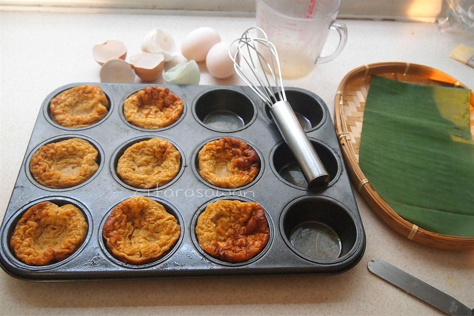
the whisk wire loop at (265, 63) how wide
4.8 cm

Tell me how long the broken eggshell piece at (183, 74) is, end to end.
4.0 cm

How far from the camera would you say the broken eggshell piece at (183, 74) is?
54.5 cm

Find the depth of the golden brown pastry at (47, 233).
43.8 cm

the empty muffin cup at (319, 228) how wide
7.2 cm

